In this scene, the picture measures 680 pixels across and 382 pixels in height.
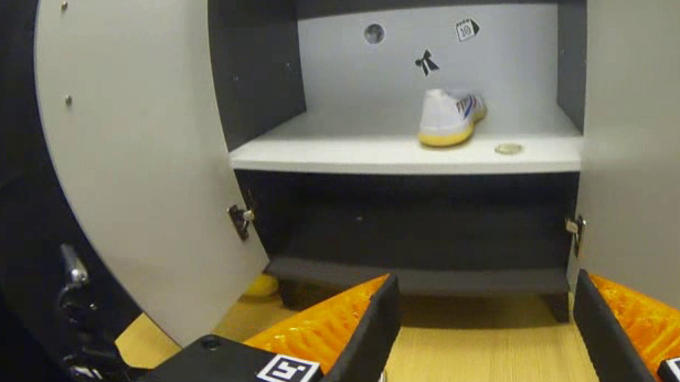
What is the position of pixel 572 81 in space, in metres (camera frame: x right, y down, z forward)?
(0.316, -0.172, 0.388)

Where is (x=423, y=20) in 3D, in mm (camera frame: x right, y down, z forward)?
(126, -333, 534)

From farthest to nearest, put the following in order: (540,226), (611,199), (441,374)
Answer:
(540,226)
(441,374)
(611,199)

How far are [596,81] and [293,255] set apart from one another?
0.527 meters

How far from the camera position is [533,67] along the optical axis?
50.0 centimetres

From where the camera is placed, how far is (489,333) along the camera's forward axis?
483 mm

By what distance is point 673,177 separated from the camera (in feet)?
0.432

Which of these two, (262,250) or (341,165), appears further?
(262,250)

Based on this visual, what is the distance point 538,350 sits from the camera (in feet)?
1.380

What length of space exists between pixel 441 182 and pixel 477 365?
16.38 inches

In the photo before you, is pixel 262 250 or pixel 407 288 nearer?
pixel 407 288

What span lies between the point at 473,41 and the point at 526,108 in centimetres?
16.5

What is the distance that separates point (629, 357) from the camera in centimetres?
6.4

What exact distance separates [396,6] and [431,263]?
492 millimetres

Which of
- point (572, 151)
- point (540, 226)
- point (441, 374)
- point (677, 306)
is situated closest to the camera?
point (677, 306)

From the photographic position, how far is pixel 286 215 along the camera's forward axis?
2.104 feet

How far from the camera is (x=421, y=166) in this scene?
37.4cm

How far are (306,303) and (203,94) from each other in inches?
17.23

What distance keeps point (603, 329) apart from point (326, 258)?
50.3 centimetres

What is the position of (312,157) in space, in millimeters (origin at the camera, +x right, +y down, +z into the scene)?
(-34, -46, 442)

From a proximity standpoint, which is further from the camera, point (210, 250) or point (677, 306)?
point (210, 250)

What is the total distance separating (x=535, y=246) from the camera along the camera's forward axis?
1.571 feet

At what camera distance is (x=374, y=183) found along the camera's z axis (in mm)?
744
